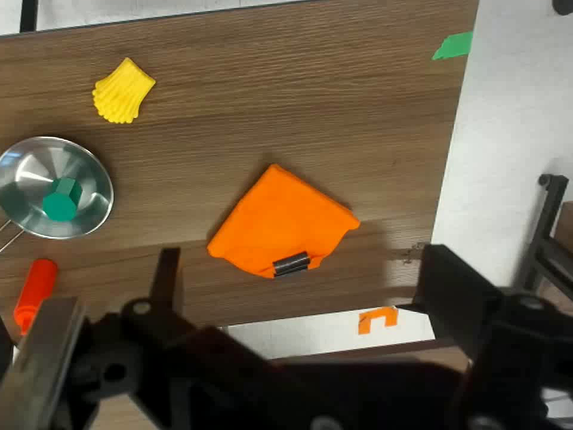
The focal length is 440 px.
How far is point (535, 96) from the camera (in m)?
1.279
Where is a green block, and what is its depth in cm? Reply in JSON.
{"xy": [61, 202], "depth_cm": 50.5}
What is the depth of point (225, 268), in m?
0.627
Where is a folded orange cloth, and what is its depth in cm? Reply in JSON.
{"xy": [281, 218], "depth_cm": 58.1}
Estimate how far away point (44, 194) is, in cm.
53.7
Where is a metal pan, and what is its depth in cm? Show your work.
Position in the image: (22, 171)
Endpoints: (25, 139), (50, 238)
Apparent size = √((50 - 25)² + (238 - 139)²) = 102 px
Real size ≈ 13.0 cm
Distance from the camera = focal length × real size / apparent size = 440 × 13.0 / 102 = 56.1 cm
